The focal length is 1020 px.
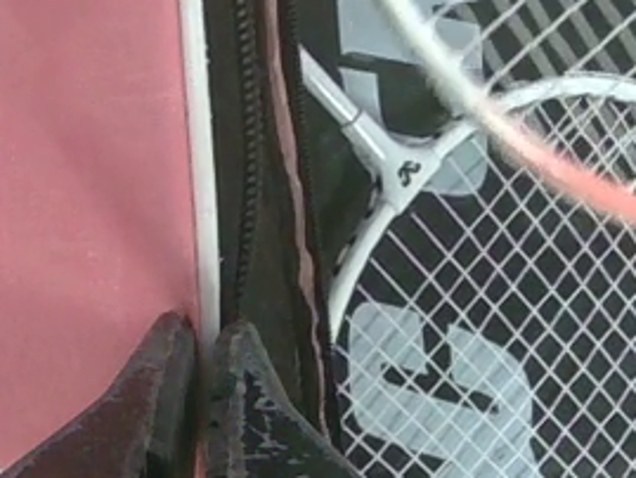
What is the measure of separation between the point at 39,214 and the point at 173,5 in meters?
0.04

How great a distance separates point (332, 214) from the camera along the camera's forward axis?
309mm

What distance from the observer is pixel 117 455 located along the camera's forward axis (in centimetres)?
9.2

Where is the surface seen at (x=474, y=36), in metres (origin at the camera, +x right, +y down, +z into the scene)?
(0.049, -0.064, 0.325)

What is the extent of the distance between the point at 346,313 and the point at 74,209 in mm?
171

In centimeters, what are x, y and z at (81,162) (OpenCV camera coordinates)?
(-3.5, -1.1, 14.9)

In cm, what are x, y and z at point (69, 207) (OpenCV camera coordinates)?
(-3.8, -0.5, 15.3)

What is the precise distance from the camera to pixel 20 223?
0.16 m

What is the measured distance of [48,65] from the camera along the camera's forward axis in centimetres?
14.6

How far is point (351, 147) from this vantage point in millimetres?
301

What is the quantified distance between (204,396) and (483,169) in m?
0.23

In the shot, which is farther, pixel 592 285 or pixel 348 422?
pixel 592 285

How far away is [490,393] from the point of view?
0.34 metres

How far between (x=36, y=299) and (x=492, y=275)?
204mm

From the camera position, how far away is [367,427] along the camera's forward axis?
0.32 m

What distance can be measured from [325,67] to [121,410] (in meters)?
0.21

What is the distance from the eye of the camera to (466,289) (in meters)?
0.33

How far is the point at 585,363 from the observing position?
13.99 inches
